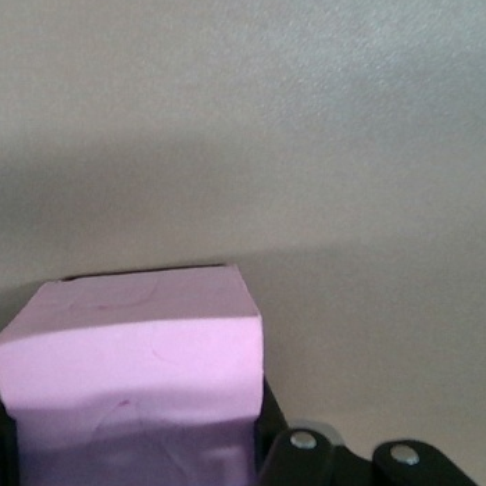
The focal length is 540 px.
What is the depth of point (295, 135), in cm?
17.9
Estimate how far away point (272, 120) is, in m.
0.178
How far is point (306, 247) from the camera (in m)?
0.185
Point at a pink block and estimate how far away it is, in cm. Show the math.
Position in the image: (129, 374)
Edges: (0, 393), (261, 393)
Apparent span = 261 - 0 = 261 px
Actual span ≈ 6.0 cm
Depth = focal length · actual span / apparent span = 540 · 6.0 / 261 = 12.4 cm
